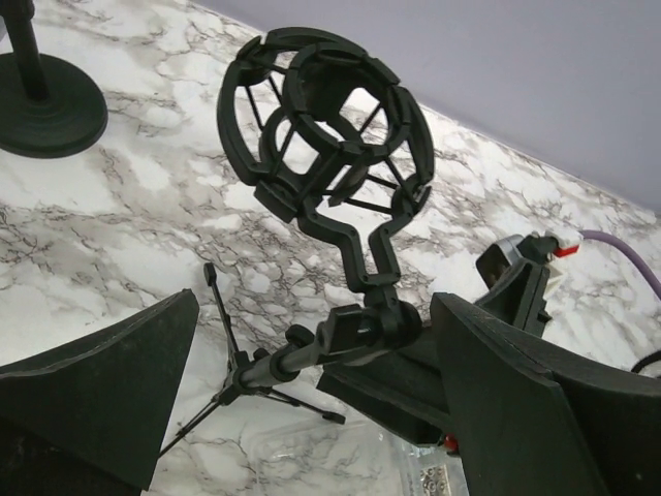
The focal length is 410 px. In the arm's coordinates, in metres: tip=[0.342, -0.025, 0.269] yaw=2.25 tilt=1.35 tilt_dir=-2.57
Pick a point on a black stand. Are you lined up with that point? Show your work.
Black stand: pixel (54, 111)
Where the gripper would land if lowered straight down: (204, 387)
Gap right in the image ≈ -0.170 m
Gap up in the image ≈ 0.232 m
Image right, in the arm's axes = (cos(yaw), sin(yaw)) = (cos(2.25), sin(2.25)) = (-0.628, 0.778)
Image up, in the arm's axes = (-sin(yaw), cos(yaw)) = (-0.778, -0.628)
Move = gap right · image right + gap up · image up = -0.170 · (-0.628, 0.778) + 0.232 · (-0.778, -0.628) = (-0.074, -0.278) m
New position = tip + move = (0.342, -0.025) + (-0.074, -0.278) = (0.268, -0.303) m
Length of the move = √((-0.074)² + (-0.278)²) = 0.288 m
Lined up (within 0.02 m)? 0.288 ≥ 0.02, so no
